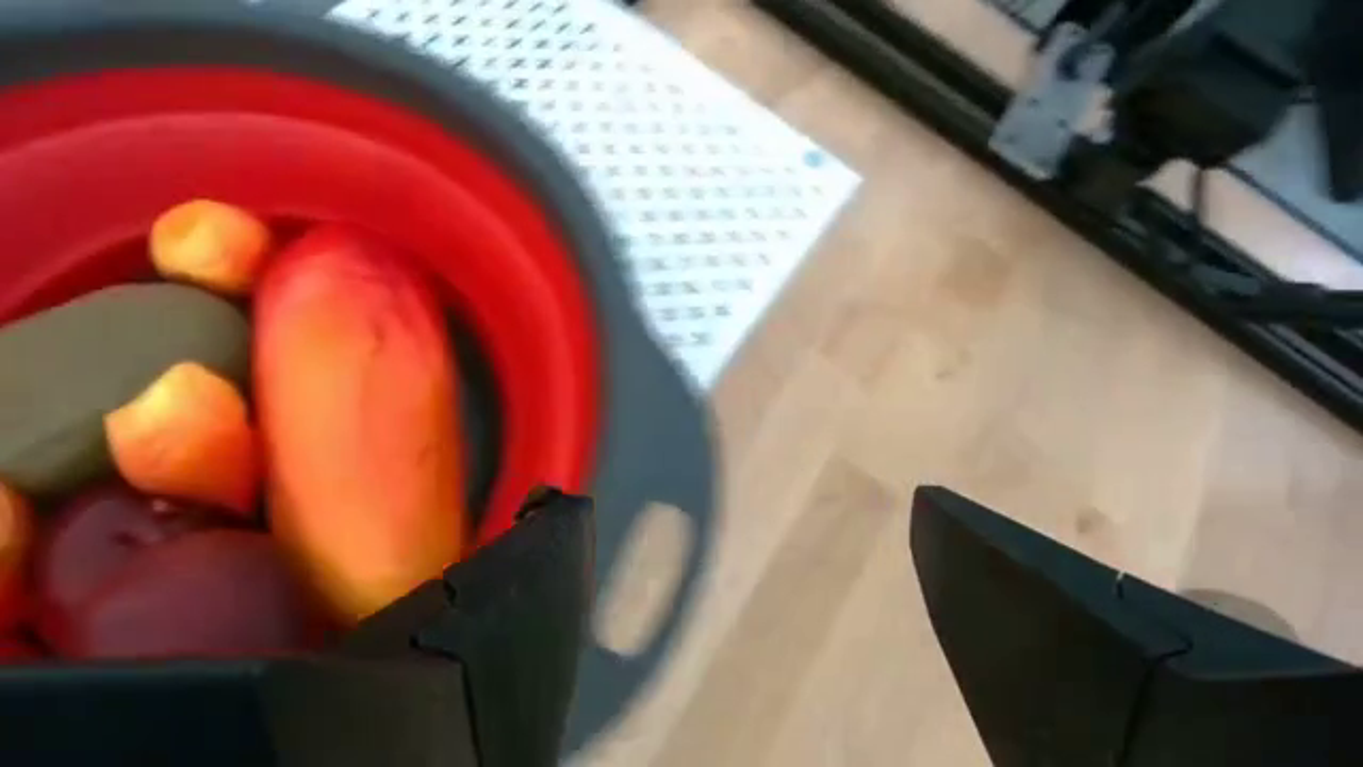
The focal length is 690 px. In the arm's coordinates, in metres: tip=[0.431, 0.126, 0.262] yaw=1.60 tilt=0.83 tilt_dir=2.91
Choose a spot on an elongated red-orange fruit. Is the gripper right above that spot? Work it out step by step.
Elongated red-orange fruit: pixel (358, 416)
Spot straight below the gripper: (674, 570)
Offset right in the image ≈ -0.075 m
Offset up in the image ≈ 0.038 m
Image right, in the arm's axes = (cos(yaw), sin(yaw)) = (cos(1.60), sin(1.60)) = (-0.029, 1.000)
Image up, in the arm's axes = (-sin(yaw), cos(yaw)) = (-1.000, -0.029)
Move = offset right × image right + offset up × image up = -0.075 × (-0.029, 1.000) + 0.038 × (-1.000, -0.029) = (-0.036, -0.076) m
Goal = tip + move = (0.431, 0.126) + (-0.036, -0.076) = (0.395, 0.050) m
Distance to move = √((-0.036)² + (-0.076)²) = 0.084 m
Lined up (within 0.02 m)? 0.084 ≥ 0.02, so no
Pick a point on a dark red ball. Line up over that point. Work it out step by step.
Dark red ball: pixel (122, 582)
Spot straight below the gripper: (674, 570)
Offset right in the image ≈ -0.108 m
Offset up in the image ≈ -0.006 m
Image right, in the arm's axes = (cos(yaw), sin(yaw)) = (cos(1.60), sin(1.60)) = (-0.029, 1.000)
Image up, in the arm's axes = (-sin(yaw), cos(yaw)) = (-1.000, -0.029)
Move = offset right × image right + offset up × image up = -0.108 × (-0.029, 1.000) + (-0.006) × (-1.000, -0.029) = (0.009, -0.108) m
Goal = tip + move = (0.431, 0.126) + (0.009, -0.108) = (0.440, 0.018) m
Distance to move = √(0.009² + (-0.108)²) = 0.108 m
Lined up before the move (within 0.02 m)? 0.108 ≥ 0.02, so no
